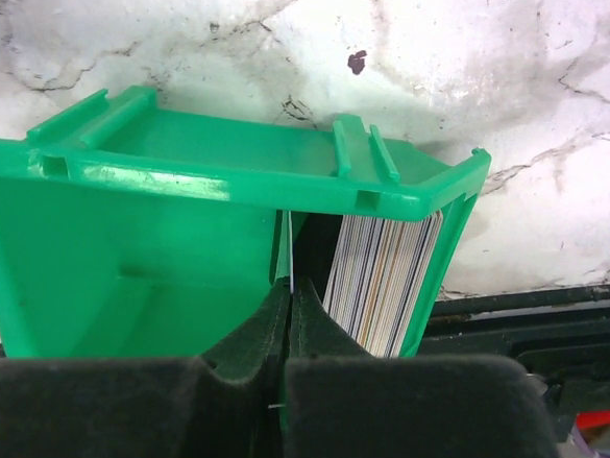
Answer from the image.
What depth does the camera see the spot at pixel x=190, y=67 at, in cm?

Approximately 17.6 cm.

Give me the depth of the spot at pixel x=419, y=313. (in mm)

Its depth is about 183 mm.

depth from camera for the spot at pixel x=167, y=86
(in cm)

It's about 18.1 cm away.

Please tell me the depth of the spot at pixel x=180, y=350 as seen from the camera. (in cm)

Roughly 19.8 cm.

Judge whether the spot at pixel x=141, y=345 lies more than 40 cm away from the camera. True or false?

False.

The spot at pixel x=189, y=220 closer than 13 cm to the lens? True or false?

False.

